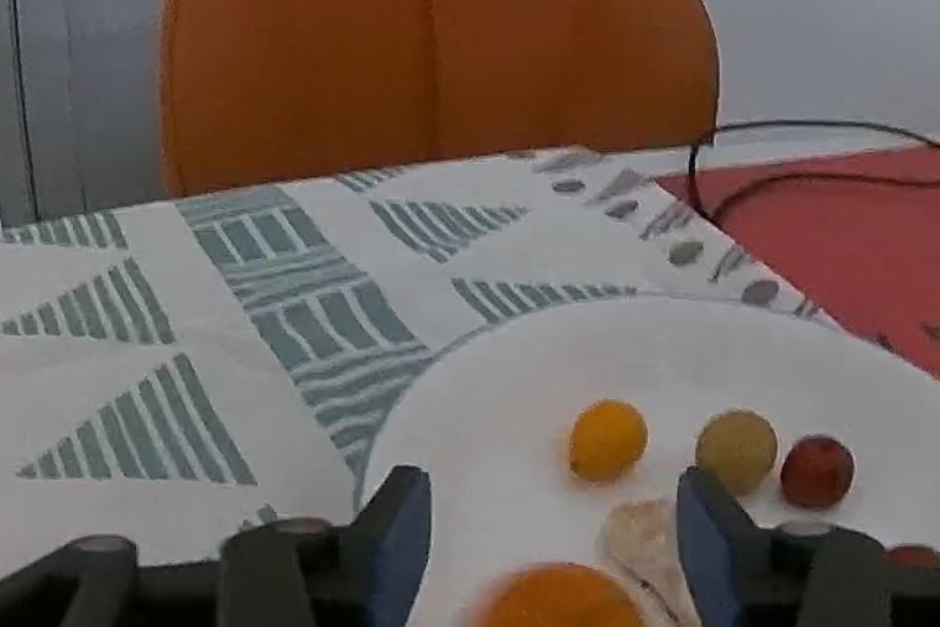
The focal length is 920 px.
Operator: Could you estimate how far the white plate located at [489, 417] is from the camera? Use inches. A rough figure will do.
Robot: 11 in from the camera.
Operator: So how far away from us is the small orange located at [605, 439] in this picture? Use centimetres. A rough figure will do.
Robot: Estimated at 28 cm.
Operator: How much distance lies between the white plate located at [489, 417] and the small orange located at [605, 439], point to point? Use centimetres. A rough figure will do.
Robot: Estimated: 4 cm.
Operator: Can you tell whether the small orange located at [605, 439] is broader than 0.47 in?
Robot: Yes
